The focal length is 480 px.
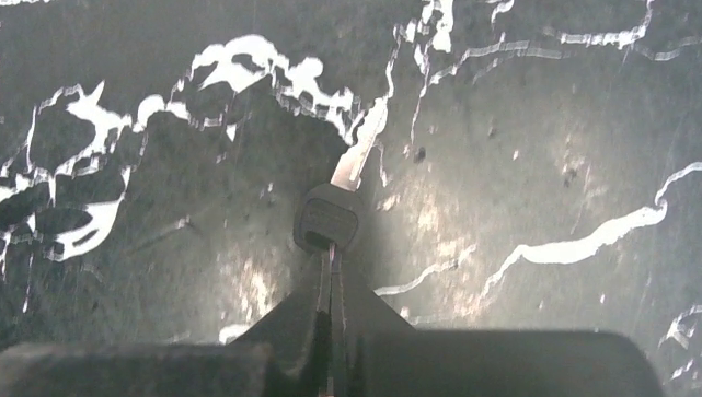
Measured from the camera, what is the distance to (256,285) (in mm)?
157

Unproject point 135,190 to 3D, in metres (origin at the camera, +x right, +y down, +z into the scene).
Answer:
(-0.072, -0.003, 0.156)

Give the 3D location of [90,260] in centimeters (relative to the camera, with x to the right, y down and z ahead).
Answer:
(-8.8, 2.1, 15.7)

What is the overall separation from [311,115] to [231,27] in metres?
0.04

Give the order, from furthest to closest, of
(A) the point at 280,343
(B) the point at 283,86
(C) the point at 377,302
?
(B) the point at 283,86 > (C) the point at 377,302 > (A) the point at 280,343

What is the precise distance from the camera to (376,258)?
157 mm

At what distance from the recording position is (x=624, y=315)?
15.8 centimetres

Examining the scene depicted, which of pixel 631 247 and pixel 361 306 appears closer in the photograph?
pixel 361 306

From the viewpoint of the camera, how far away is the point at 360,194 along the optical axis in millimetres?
156

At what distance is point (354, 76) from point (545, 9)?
6.5 cm

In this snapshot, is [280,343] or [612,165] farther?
[612,165]

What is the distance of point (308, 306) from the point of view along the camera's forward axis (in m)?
0.10

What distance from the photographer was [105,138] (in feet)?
0.51

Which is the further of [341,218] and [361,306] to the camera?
[341,218]

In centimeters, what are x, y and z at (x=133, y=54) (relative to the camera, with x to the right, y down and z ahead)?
(-7.2, -4.8, 15.4)

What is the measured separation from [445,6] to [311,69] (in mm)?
48

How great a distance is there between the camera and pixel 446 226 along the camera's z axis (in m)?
0.16

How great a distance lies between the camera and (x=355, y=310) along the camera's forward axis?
0.311ft

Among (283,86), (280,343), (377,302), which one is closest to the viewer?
(280,343)

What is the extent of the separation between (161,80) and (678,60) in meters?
0.17

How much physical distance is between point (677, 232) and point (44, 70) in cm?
21.6

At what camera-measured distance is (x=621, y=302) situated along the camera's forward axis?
15.8 centimetres

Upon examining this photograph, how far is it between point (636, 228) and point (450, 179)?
0.207 feet
